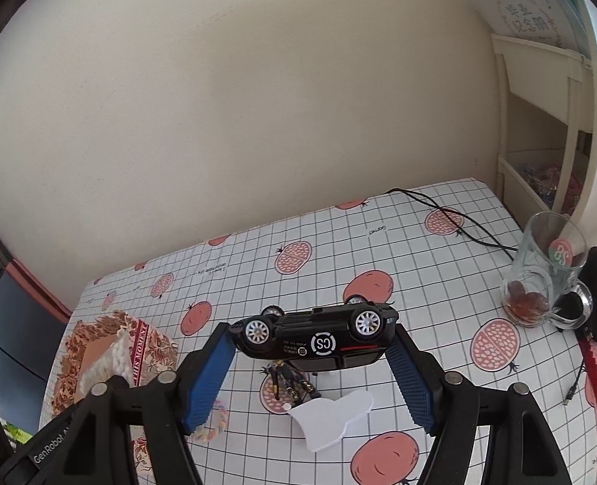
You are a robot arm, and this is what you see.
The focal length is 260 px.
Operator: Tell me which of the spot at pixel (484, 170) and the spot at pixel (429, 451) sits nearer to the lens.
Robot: spot at pixel (429, 451)
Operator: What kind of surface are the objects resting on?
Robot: A table with a white grid-patterned covering decorated with fruit
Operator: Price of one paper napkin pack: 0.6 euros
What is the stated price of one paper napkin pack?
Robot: 0.6 euros
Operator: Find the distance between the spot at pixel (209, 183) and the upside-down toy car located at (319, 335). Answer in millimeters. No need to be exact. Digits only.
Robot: 517
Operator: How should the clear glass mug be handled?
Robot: It should be held securely by its handle and set down gently, as glass can break.
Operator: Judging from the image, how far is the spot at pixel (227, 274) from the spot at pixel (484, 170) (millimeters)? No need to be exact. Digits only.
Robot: 595
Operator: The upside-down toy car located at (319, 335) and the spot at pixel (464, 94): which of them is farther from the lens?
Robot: spot at pixel (464, 94)
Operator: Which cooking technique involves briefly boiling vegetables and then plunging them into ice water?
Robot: Blanching
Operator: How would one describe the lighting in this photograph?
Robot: Fairly dim, soft indoor lighting
